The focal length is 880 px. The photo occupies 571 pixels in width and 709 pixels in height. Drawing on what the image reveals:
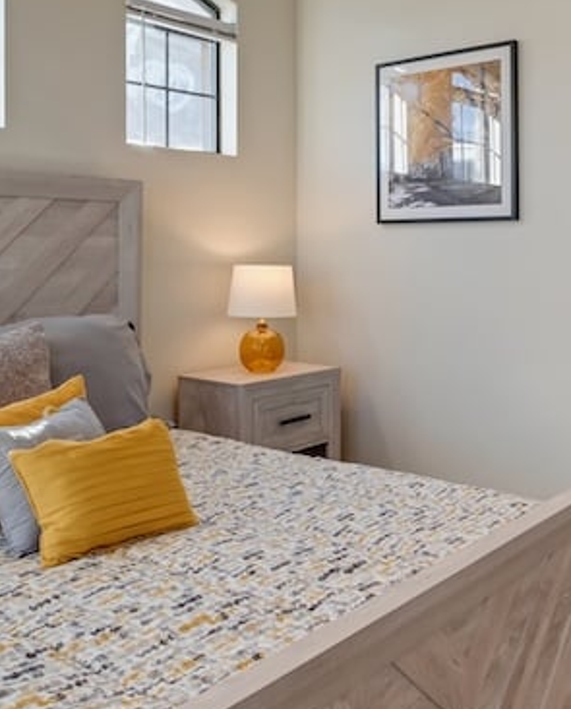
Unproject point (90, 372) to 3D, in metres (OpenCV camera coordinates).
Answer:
(-0.60, 0.05, 2.71)

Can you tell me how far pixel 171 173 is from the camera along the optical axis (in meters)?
3.75

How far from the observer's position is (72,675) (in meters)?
1.41

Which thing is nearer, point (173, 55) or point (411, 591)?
point (411, 591)

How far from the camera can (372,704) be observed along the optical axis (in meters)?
1.35

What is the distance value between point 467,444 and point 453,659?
239 cm

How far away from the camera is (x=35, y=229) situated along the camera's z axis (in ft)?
10.5

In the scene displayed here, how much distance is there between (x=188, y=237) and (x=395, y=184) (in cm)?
97

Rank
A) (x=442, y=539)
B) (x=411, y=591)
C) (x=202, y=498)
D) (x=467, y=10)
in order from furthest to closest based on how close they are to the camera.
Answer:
(x=467, y=10) → (x=202, y=498) → (x=442, y=539) → (x=411, y=591)

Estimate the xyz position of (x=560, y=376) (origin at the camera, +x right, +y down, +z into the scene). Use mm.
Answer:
(1110, 87, 3558)

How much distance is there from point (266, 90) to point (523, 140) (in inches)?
50.8

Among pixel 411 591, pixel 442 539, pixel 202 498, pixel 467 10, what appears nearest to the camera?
pixel 411 591

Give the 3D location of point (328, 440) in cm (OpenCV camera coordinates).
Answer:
(19, 38, 400)

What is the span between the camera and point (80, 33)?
11.0ft

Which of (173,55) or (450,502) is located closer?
(450,502)

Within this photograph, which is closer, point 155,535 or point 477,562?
point 477,562

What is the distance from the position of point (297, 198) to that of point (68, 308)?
149cm

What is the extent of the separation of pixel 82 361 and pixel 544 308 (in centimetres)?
190

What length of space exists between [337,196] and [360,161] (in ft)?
0.68

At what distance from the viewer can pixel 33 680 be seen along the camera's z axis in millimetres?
1383

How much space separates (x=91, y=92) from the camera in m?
3.42

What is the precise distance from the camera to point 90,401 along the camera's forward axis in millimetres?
2668

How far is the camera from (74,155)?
3376 mm
